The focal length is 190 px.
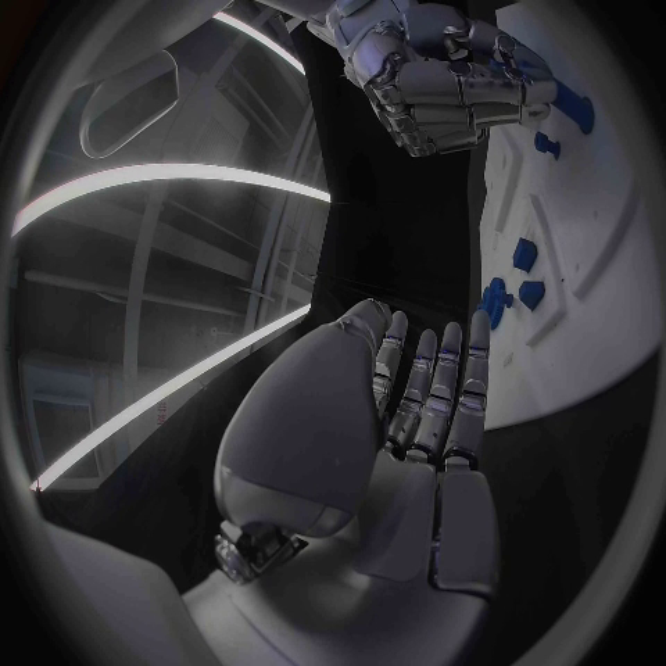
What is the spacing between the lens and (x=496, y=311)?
0.506ft

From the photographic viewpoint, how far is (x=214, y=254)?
171.5 cm
